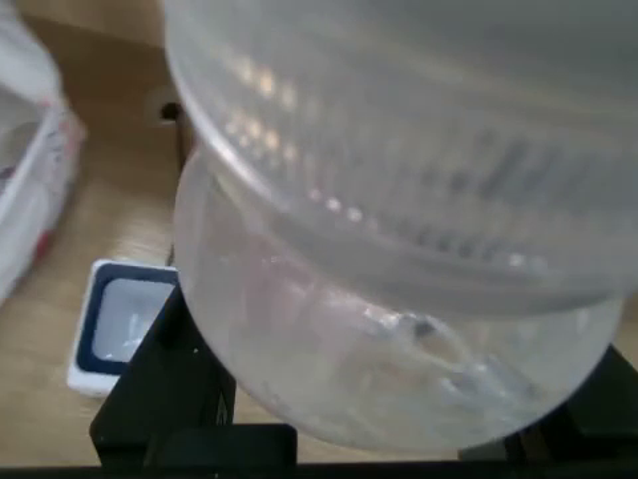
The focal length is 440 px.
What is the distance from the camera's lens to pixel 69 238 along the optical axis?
40.5cm

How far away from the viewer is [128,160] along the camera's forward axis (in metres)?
0.441

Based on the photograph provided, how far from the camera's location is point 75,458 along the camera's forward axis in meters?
0.341

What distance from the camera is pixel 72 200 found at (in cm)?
42.0

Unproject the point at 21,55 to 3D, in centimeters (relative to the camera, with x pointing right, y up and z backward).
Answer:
(-26.7, 16.6, -38.2)

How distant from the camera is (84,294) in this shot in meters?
0.384

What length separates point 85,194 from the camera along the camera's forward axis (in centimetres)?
42.2

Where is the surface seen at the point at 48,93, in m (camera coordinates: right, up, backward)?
(-0.249, 0.134, -0.392)

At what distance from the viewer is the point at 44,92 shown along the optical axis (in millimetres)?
391

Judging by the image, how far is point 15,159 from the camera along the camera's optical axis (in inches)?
16.81

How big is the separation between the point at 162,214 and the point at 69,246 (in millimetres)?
89

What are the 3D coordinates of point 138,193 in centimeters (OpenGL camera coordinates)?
(-18.0, 4.6, -42.9)

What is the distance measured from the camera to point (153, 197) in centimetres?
42.9
